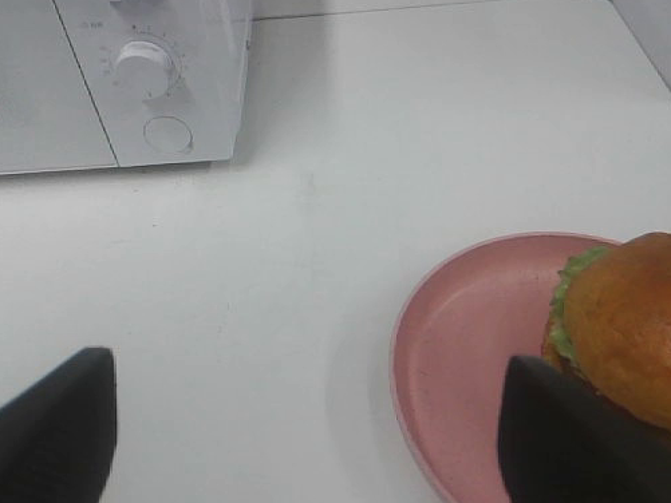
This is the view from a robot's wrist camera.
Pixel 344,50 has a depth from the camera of 63.3 cm.
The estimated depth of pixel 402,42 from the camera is 63.8 cm.
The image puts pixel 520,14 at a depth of 65.7 cm.
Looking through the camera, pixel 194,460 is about 37.6 cm away.
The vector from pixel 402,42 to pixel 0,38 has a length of 35.6 cm.
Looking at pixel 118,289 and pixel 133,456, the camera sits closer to pixel 133,456.
